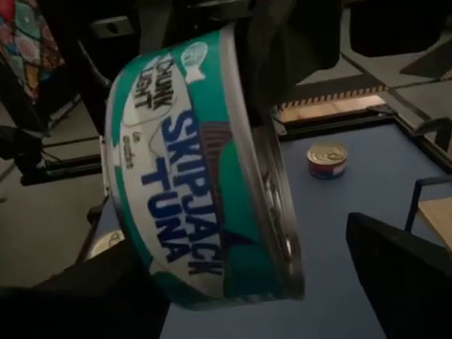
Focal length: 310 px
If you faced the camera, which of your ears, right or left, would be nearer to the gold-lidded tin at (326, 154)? left
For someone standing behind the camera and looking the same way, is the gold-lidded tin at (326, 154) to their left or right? right
